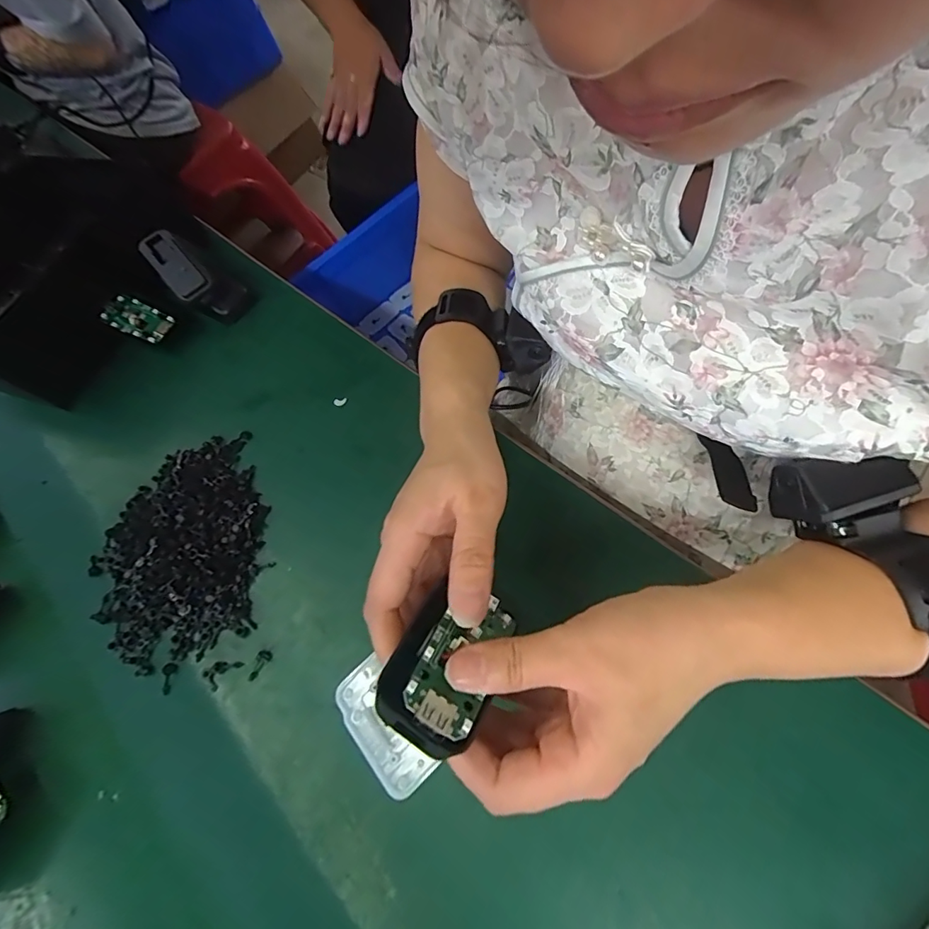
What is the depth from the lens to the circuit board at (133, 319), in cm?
45.0
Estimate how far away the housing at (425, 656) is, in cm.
20.0
